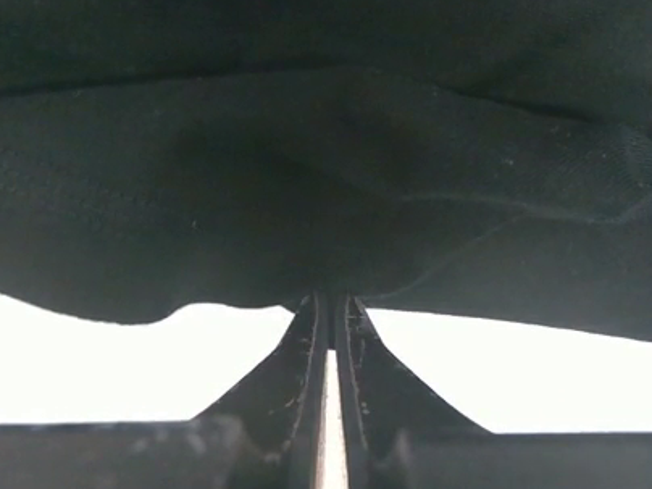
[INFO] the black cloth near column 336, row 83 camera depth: 14.1 centimeters
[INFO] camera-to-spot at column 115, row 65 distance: 14.6 centimeters
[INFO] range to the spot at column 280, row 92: 14.1 centimeters
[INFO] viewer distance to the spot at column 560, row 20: 13.7 centimeters
